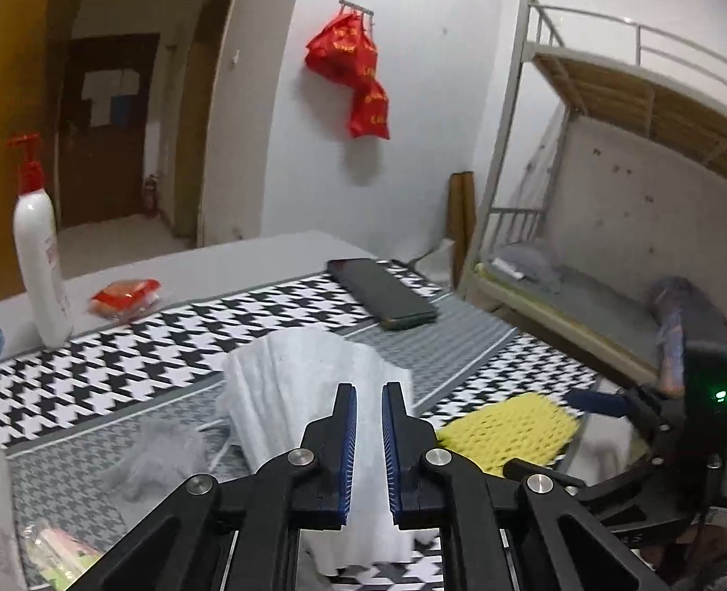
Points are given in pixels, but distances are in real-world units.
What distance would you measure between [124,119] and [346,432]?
12.768 feet

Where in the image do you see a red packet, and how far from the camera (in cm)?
[123,296], 28.0 cm

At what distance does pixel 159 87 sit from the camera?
2.508 meters

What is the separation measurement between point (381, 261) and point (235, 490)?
48.2 cm

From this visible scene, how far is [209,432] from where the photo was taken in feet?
0.641

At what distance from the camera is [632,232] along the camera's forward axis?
1.530 metres

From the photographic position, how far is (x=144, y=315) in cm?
29.5

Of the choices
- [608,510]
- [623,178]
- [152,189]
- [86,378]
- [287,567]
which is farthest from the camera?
[152,189]

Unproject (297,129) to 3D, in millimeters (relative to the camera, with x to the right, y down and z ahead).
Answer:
(-279, -698, 1248)

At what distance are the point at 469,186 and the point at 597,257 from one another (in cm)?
103.6

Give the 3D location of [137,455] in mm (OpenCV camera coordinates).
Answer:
(-147, 101, 158)

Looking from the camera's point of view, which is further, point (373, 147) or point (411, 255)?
point (411, 255)

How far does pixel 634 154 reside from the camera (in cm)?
139.6

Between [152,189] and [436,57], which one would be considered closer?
[436,57]

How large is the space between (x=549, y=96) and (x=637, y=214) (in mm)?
972

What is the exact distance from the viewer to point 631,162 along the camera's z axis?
4.670ft

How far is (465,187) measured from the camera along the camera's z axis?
2.212 metres

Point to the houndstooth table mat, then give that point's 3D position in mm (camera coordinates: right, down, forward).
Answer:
[113, 358], at (-225, 54, 231)

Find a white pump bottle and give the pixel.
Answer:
(40, 250)

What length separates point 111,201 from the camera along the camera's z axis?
106.66 inches
